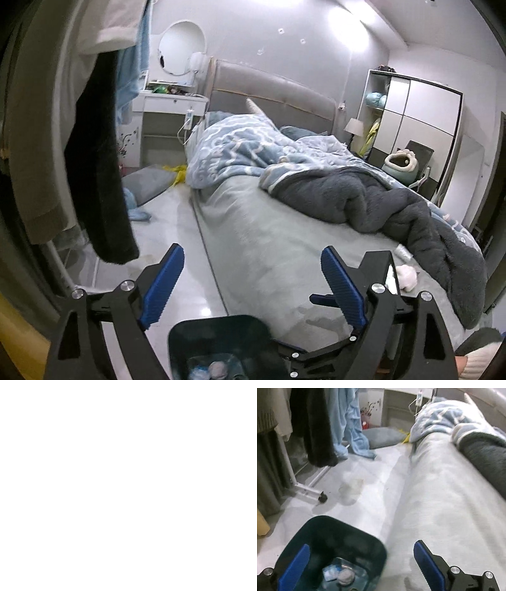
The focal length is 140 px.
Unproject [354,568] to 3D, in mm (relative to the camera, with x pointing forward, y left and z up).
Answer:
(469, 98, -306)

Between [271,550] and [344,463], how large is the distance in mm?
755

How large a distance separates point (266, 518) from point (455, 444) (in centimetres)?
94.2

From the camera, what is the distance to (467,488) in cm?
23.6

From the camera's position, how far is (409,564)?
0.155 m

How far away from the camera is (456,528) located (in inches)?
6.77

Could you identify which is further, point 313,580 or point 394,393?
point 394,393

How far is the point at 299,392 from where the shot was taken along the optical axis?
11.48 inches

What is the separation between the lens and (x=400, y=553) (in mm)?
192

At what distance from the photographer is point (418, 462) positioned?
469mm

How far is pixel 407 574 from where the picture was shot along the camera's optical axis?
5.69 inches

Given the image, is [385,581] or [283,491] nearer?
[385,581]

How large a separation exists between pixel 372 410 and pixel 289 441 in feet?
3.484

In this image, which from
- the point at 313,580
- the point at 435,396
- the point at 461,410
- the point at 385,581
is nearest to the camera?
the point at 385,581

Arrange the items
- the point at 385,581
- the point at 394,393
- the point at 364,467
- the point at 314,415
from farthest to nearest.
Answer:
1. the point at 394,393
2. the point at 364,467
3. the point at 314,415
4. the point at 385,581

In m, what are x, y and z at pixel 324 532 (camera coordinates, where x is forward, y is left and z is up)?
(0.359, 0.163, -0.124)

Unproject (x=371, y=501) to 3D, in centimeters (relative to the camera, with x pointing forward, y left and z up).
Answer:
(75.2, 5.3, -6.7)

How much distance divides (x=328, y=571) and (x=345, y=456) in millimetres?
802

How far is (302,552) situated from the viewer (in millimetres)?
83

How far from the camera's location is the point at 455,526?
0.572 ft

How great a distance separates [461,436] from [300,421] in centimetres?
49.7

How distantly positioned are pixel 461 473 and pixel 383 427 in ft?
4.690

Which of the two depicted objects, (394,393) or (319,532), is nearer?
(319,532)
